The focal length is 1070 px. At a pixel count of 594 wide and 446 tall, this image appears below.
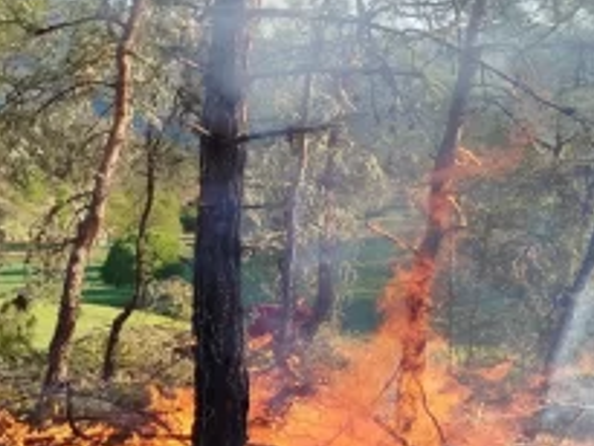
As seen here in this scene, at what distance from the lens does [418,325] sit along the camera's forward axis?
10.0 m

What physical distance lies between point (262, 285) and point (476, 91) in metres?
6.27

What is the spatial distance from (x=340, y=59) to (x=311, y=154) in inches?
196

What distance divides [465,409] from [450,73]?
3459mm

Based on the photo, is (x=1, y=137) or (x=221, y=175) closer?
(x=221, y=175)

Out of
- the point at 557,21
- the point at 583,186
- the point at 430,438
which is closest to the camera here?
the point at 557,21

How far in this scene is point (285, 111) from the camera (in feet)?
44.2

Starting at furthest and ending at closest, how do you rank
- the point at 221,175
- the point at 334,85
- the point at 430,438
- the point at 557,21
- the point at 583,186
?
the point at 583,186, the point at 334,85, the point at 430,438, the point at 557,21, the point at 221,175

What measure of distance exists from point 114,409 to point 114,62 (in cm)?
374

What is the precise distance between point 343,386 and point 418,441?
862 millimetres

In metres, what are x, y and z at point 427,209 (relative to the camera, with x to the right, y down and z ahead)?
(1.34, -0.14, 11.11)

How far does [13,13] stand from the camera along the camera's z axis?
11.5m

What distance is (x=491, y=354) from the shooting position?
1727cm

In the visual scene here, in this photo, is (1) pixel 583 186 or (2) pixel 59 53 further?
(1) pixel 583 186

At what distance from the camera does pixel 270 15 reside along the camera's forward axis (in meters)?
6.13

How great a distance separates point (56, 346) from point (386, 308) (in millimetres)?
3606

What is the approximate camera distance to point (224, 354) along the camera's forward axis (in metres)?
6.43

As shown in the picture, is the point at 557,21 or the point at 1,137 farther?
the point at 1,137

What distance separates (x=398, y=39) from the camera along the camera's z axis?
22.2 feet

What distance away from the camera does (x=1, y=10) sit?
12.3 m

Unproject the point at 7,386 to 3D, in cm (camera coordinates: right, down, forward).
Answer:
(-330, 186, 1217)

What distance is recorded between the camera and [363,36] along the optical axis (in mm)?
6644

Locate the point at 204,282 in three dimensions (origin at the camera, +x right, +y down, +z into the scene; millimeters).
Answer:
(-554, 354, 6399)
